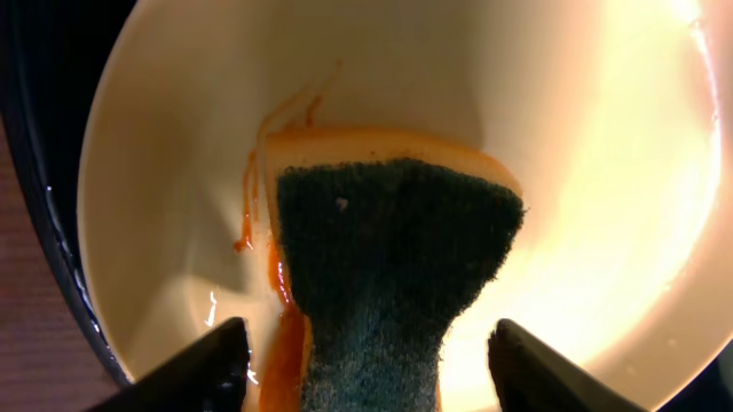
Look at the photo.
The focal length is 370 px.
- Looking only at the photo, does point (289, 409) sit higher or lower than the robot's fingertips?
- lower
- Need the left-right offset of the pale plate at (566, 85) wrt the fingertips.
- right: 53 millimeters
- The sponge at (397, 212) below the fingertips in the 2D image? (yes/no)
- no
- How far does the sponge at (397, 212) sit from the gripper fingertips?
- 42 millimeters
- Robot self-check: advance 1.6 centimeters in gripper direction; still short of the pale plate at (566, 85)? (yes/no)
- yes
